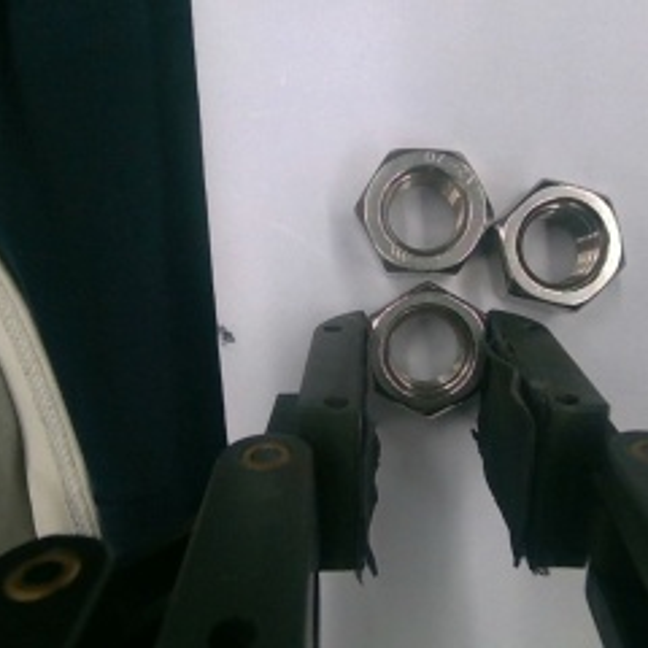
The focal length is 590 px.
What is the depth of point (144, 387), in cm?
15.5
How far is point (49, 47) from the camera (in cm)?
14.8
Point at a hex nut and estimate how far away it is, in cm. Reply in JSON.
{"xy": [562, 201], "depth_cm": 10.2}
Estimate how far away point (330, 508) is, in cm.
7.2
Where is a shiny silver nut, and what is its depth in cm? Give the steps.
Location: (414, 168)
Edges: (357, 210), (490, 210)
Size in pixels = 490 - 357 = 133 px
Physical size ≈ 2.3 cm
Distance from the camera = focal length * physical size / size in pixels = 590 * 2.3 / 133 = 10.2 cm
